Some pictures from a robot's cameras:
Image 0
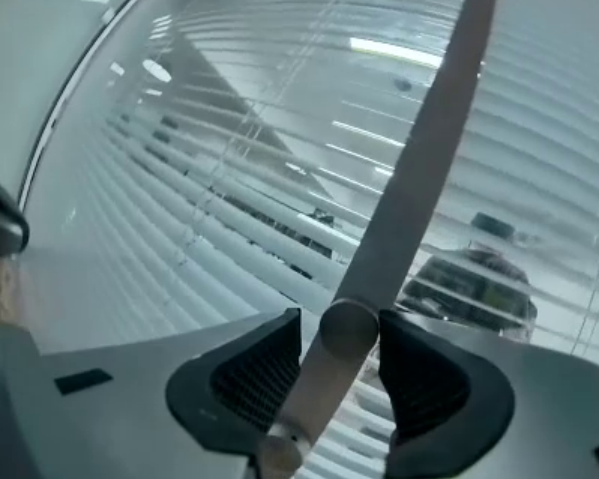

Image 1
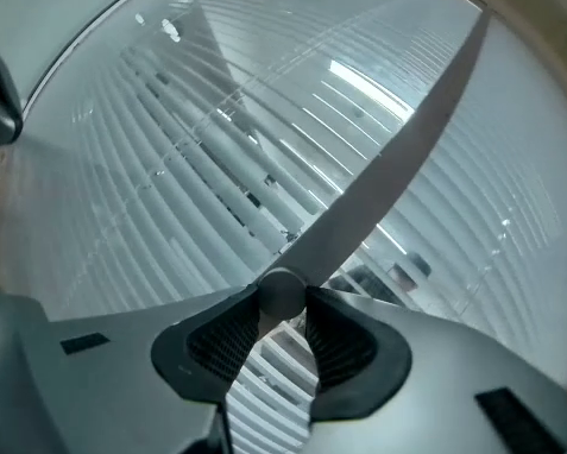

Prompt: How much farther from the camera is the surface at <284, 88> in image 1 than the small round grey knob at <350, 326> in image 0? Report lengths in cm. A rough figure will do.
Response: 3

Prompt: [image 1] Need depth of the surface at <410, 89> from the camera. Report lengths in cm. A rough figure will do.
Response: 13

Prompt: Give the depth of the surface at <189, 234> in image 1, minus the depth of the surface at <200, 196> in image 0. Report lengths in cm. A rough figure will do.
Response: -7

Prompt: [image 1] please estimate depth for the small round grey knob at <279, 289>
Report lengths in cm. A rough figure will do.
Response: 12

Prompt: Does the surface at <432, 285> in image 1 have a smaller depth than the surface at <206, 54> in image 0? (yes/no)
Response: yes

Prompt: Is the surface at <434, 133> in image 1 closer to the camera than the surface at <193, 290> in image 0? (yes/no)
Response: yes

